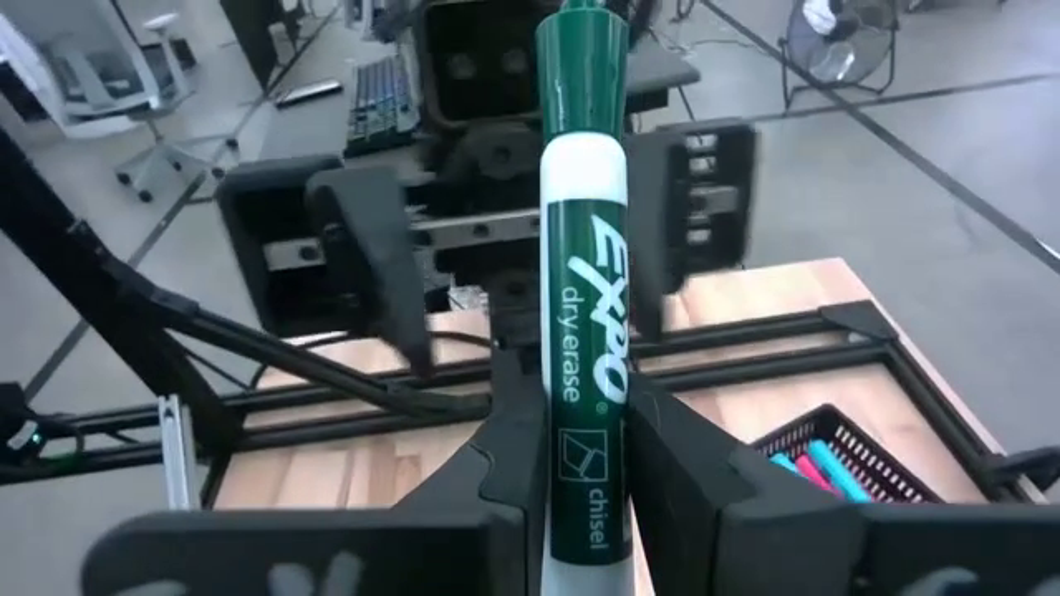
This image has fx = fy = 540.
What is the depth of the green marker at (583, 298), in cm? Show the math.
Real size ≈ 1.5 cm
Opposite edges: (542, 299), (627, 298)
Size in the image = √((627 − 542)² + (299 − 298)²) = 85 px
Depth = focal length × real size / size in the image = 540 × 1.5 / 85 = 9.5 cm
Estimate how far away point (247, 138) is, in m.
3.116
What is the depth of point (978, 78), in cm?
285.8
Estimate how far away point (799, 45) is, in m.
2.894
